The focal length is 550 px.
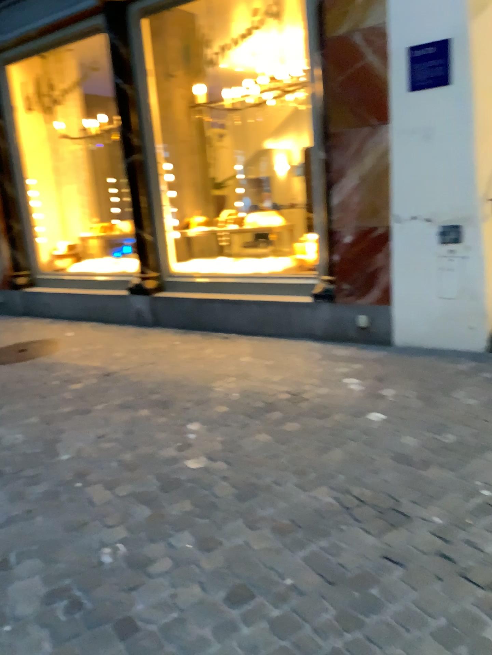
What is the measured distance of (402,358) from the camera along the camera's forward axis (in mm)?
3873

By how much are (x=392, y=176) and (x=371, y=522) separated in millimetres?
2571

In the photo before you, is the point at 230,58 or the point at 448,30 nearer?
the point at 448,30

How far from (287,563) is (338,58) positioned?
335 cm

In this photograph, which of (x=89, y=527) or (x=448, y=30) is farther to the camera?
(x=448, y=30)

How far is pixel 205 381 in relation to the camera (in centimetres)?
377

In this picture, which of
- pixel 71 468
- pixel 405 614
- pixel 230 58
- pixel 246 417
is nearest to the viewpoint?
pixel 405 614

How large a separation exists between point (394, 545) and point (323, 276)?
2.70 m

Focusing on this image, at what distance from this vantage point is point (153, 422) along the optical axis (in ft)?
10.5

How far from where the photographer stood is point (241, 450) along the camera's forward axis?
275cm

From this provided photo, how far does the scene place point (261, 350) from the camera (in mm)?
4363

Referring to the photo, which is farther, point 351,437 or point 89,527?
point 351,437

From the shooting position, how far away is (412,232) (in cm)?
387

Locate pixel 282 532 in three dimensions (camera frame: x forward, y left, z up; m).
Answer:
(2.07, -0.14, -0.79)

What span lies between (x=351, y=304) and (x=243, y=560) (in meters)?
2.65

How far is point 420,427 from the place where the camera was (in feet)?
9.16

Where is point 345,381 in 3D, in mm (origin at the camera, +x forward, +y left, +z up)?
(3523, -645, -389)

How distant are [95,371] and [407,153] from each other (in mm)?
2767

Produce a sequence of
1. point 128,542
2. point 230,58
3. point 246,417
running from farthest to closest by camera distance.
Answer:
point 230,58, point 246,417, point 128,542

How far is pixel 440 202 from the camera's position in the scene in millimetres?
3717

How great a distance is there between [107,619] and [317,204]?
3271 mm

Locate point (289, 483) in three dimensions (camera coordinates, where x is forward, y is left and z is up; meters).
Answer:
(2.40, -0.19, -0.71)

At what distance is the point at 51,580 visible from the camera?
1.95 meters
